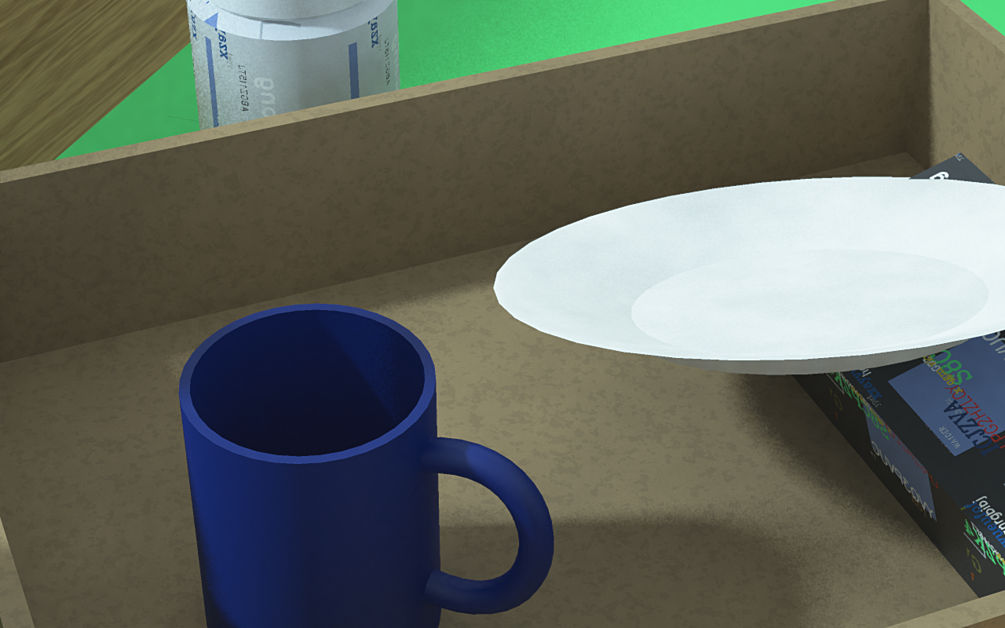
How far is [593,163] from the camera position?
2.498 ft

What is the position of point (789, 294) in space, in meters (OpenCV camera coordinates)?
(0.089, -0.006, 0.635)

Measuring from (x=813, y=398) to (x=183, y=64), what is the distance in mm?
338

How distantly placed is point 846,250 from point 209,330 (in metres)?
0.23

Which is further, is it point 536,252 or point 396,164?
point 396,164

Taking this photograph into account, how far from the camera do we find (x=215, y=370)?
0.58 metres

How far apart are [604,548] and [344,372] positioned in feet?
0.34

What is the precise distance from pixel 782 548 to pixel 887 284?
0.09 metres

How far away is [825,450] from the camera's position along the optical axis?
2.206 feet

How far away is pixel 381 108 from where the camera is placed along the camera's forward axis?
0.71 metres

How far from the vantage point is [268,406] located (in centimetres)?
60.3

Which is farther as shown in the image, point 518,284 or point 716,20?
point 716,20

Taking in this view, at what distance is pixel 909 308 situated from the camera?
2.001ft

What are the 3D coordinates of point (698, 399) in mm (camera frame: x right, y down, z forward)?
(67, 29, 694)

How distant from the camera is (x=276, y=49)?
0.73 metres

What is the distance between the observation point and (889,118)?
2.647 ft

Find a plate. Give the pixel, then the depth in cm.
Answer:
(774, 275), 65.7 cm

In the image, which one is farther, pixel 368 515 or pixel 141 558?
pixel 141 558
